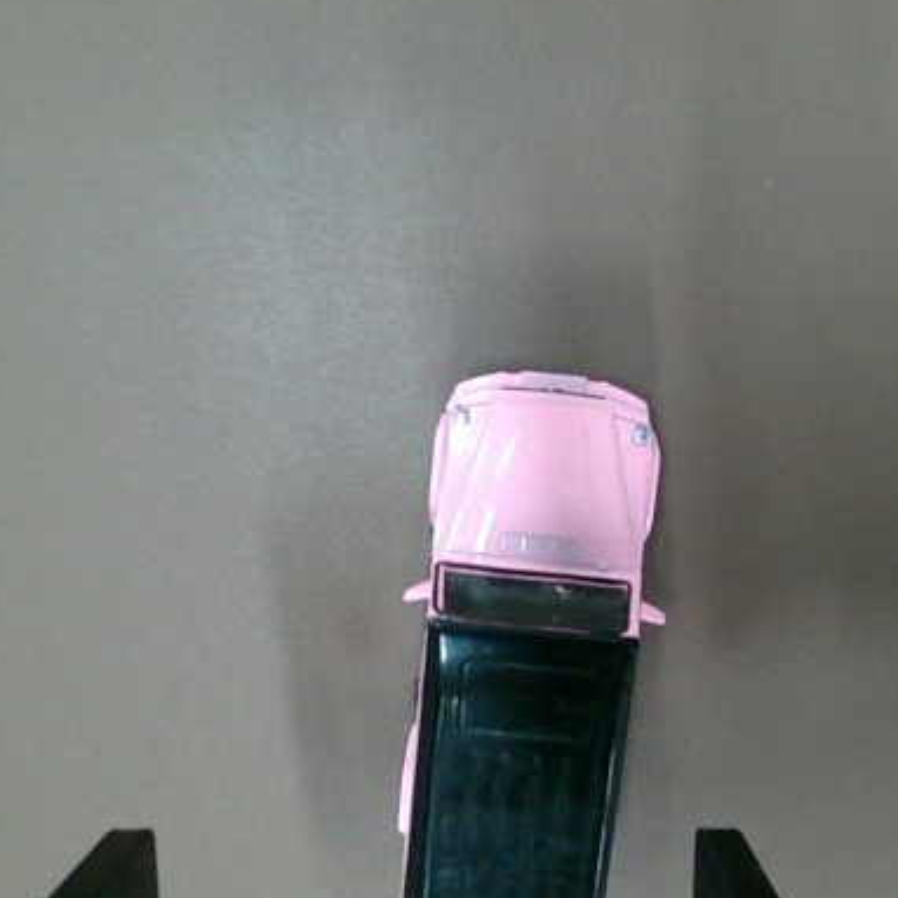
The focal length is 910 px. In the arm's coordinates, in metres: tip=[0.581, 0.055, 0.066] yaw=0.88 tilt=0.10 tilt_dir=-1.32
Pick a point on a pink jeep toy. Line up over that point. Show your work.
Pink jeep toy: pixel (548, 459)
Going straight down, the gripper lands at: (443, 777)
Error right in the picture ≈ 0.023 m
Error up in the picture ≈ 0.065 m
Picture right, in the arm's axes = (cos(yaw), sin(yaw)) = (cos(0.88), sin(0.88)) = (0.637, 0.771)
Picture up, in the arm's axes = (-sin(yaw), cos(yaw)) = (-0.771, 0.637)
Move = error right * picture right + error up * picture up = 0.023 * (0.637, 0.771) + 0.065 * (-0.771, 0.637) = (-0.035, 0.059) m
Goal = tip + move = (0.581, 0.055) + (-0.035, 0.059) = (0.546, 0.114) m
Length of the move = sqrt((-0.035)^2 + 0.059^2) = 0.069 m
Lined up already (within 0.02 m)? 0.069 >= 0.02, so no
